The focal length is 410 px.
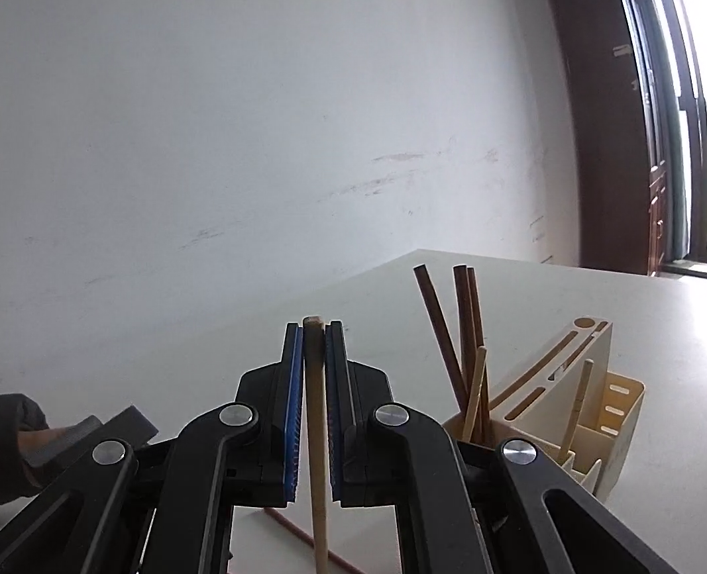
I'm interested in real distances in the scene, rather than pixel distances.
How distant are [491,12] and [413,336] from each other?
1.470 metres

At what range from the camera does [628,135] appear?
1670 mm

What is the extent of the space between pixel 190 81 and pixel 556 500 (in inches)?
37.67

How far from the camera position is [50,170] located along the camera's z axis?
2.097 feet

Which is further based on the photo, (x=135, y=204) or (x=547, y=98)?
(x=547, y=98)

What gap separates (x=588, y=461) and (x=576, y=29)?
226.6 cm

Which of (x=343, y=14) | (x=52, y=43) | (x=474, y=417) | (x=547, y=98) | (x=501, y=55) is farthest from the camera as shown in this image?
(x=547, y=98)

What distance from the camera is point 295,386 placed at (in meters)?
0.093

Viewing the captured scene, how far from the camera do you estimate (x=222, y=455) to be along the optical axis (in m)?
0.068

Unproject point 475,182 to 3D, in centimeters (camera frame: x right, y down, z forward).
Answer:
(45.0, -37.1, 141.0)

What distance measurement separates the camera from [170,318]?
2.819 ft

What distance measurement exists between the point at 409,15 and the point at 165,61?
81.1 cm

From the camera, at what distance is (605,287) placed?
0.707m

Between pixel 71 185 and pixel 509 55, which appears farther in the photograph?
pixel 509 55

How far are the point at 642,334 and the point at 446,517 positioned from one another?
0.645 meters

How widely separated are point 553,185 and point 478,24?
0.881m

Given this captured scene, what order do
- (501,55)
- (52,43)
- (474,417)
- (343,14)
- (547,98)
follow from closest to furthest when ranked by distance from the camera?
(474,417), (52,43), (343,14), (501,55), (547,98)

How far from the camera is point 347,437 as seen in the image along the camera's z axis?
7.8 cm

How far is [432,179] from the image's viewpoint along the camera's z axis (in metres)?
1.269

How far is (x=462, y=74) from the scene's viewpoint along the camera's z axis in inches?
50.72

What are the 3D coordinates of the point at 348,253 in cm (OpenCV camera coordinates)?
(-1.4, -9.2, 111.4)

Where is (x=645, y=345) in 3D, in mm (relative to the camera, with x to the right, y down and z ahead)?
(439, 100, 495)

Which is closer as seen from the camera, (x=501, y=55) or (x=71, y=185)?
(x=71, y=185)
